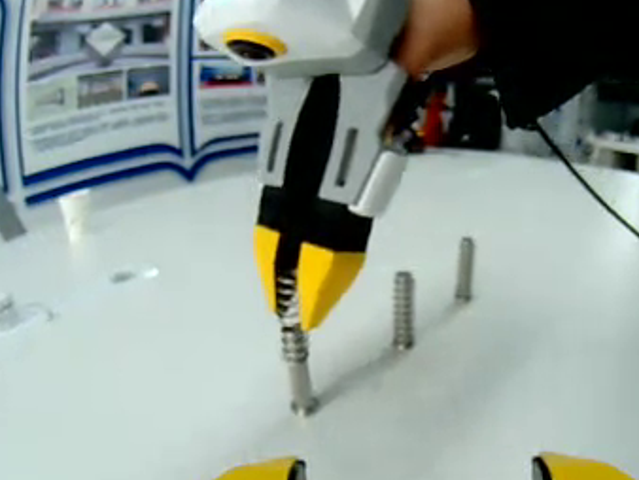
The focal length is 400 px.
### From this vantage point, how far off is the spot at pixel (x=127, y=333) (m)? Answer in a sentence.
The spot at pixel (x=127, y=333) lies at roughly 0.332 m from the camera.

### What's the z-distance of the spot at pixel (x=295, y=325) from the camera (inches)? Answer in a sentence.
Relative to the camera, the spot at pixel (x=295, y=325) sits at a depth of 8.2 in.

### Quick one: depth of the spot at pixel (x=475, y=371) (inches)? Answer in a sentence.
Along the camera's viewing axis, the spot at pixel (x=475, y=371) is 9.7 in out.

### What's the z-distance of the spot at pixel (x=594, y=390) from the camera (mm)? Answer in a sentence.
The range from the camera to the spot at pixel (x=594, y=390) is 202 mm.

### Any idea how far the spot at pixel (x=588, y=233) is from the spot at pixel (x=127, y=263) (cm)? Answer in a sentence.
Taking depth into account, the spot at pixel (x=588, y=233) and the spot at pixel (x=127, y=263) are 67.7 cm apart.

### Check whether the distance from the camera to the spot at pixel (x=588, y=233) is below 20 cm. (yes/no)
No.

